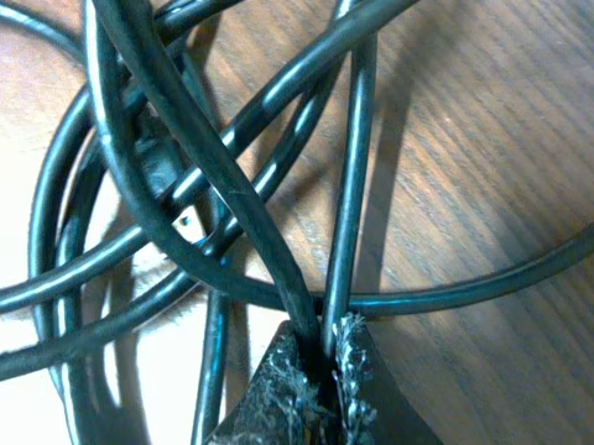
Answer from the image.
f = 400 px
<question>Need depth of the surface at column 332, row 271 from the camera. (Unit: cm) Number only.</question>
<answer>9.0</answer>
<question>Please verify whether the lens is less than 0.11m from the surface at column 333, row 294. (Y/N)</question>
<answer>Y</answer>
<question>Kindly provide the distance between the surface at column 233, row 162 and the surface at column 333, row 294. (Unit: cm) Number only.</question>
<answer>3.7</answer>
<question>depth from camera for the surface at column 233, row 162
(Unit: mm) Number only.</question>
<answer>74</answer>
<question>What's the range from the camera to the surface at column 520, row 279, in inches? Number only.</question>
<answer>3.8</answer>
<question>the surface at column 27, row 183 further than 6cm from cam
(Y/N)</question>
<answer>Y</answer>
